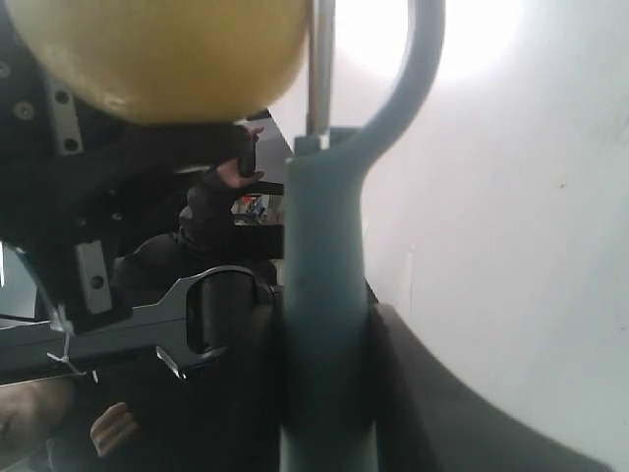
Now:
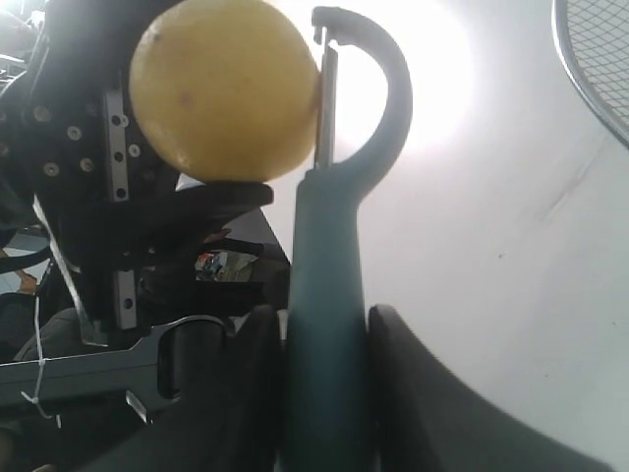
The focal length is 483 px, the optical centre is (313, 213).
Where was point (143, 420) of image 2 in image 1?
[176, 374]
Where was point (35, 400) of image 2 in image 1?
[65, 359]
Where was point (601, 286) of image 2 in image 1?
out of view
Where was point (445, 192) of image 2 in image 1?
[492, 113]
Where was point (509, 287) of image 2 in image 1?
[573, 223]
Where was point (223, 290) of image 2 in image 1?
[263, 234]
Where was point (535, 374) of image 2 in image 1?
[606, 326]
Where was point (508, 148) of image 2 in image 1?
[572, 52]
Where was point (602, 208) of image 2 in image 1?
out of view
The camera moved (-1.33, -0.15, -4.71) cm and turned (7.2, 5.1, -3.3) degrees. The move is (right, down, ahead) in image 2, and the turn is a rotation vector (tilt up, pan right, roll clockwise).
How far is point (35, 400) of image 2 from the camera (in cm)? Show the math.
Same point in image 1: (65, 359)
Lens distortion: small
Without the rotation = (65, 359) rotated by (-7.2, -5.1, 3.3) degrees = (-17, 421)
Shift in x = -17 - 35 = -52 px
Pixels from centre = -17 - 313 = -330 px
Depth = (focal length * move right - pixels from centre * move ahead) / shift = (483 * (-1.33) - (-330) * (-4.71)) / (-52) = (-642.39 - 1554.3) / (-52) = -2196.69 / (-52) = 42.2 cm
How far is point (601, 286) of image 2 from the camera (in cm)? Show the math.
Same point in image 1: out of view, so can't triangulate
Depth ~ 26.7 cm
